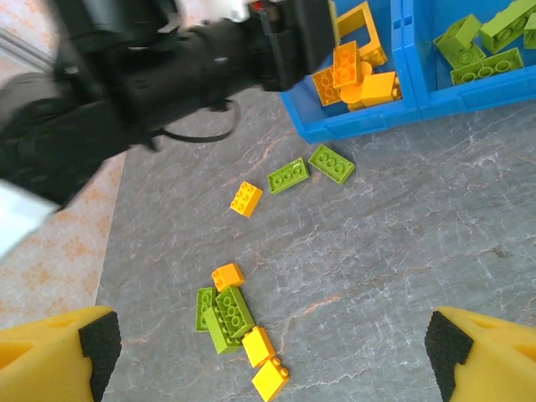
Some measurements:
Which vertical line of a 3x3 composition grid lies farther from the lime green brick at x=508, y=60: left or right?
Left
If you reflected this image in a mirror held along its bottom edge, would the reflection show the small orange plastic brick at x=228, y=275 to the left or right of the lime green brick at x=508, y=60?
Left
